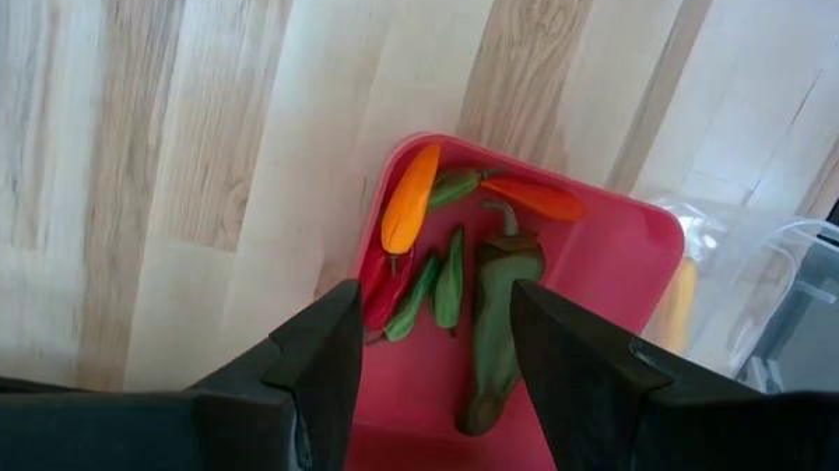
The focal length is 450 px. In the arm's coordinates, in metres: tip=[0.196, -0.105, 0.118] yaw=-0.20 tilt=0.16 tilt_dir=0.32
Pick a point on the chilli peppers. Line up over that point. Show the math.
Chilli peppers: at (409, 200)
Where the gripper would land: (386, 205)
Gap right in the picture: about 0.010 m
Gap up in the picture: about 0.004 m
Picture right, in the arm's axes = (cos(yaw), sin(yaw)) = (cos(-0.20), sin(-0.20)) = (0.980, -0.199)
Picture up, in the arm's axes = (-sin(yaw), cos(yaw)) = (0.199, 0.980)
Move = gap right * picture right + gap up * picture up = 0.010 * (0.980, -0.199) + 0.004 * (0.199, 0.980) = (0.011, 0.002) m
New position = tip + move = (0.196, -0.105) + (0.011, 0.002) = (0.207, -0.103) m
Length of the move = sqrt(0.011^2 + 0.002^2) = 0.011 m
Lined up already (within 0.02 m)? 0.011 < 0.02, so yes
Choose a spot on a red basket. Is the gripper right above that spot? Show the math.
Red basket: at (615, 267)
Where the gripper would land: (386, 205)
Gap right in the picture: about 0.106 m
Gap up in the picture: about -0.028 m
Picture right, in the arm's axes = (cos(yaw), sin(yaw)) = (cos(-0.20), sin(-0.20)) = (0.980, -0.199)
Picture up, in the arm's axes = (-sin(yaw), cos(yaw)) = (0.199, 0.980)
Move = gap right * picture right + gap up * picture up = 0.106 * (0.980, -0.199) + (-0.028) * (0.199, 0.980) = (0.098, -0.049) m
New position = tip + move = (0.196, -0.105) + (0.098, -0.049) = (0.294, -0.154) m
Length of the move = sqrt(0.098^2 + (-0.049)^2) = 0.110 m
Lined up (within 0.02 m)? 0.110 >= 0.02, so no
